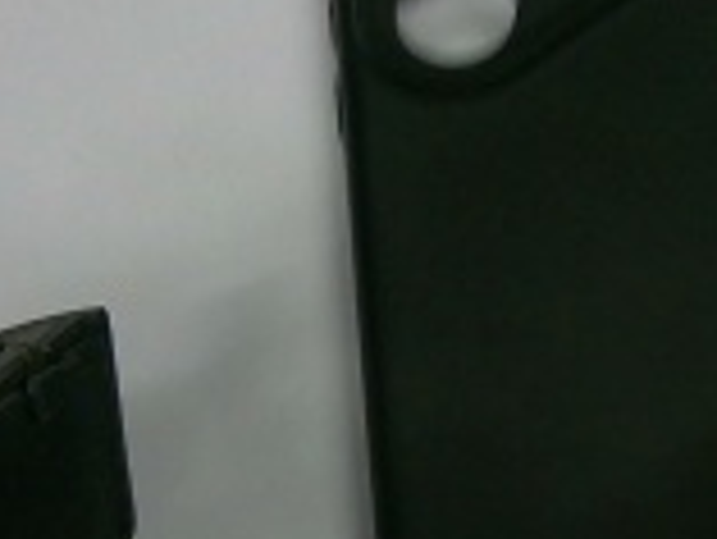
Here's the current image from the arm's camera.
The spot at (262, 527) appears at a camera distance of 13.1 cm.
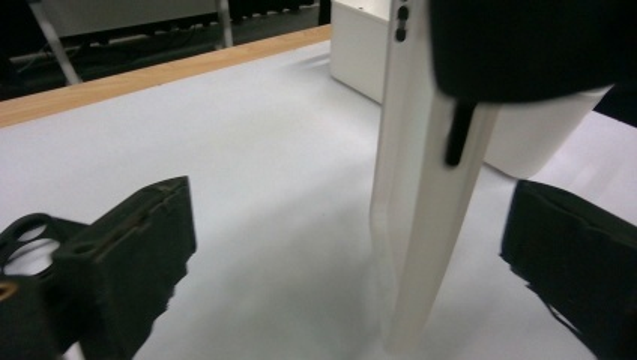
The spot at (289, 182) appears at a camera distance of 28.4 cm.
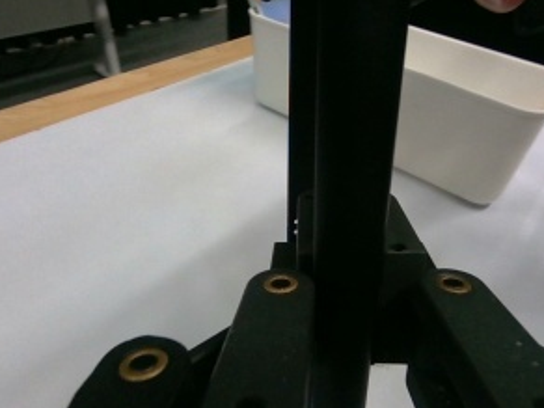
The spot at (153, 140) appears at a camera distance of 38.4 cm.
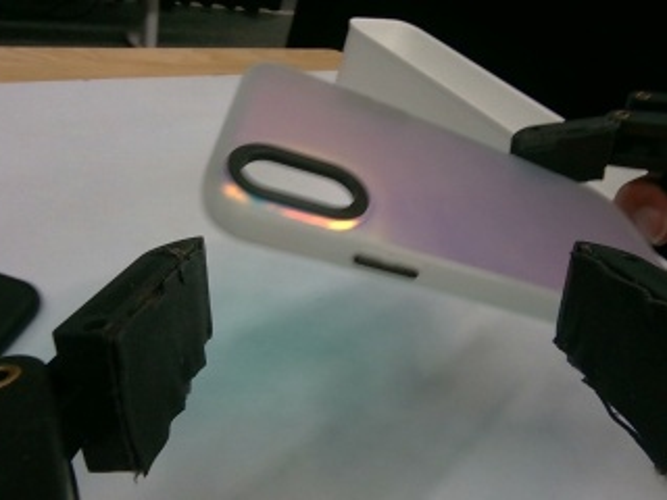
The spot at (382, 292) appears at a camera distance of 30.0 cm.
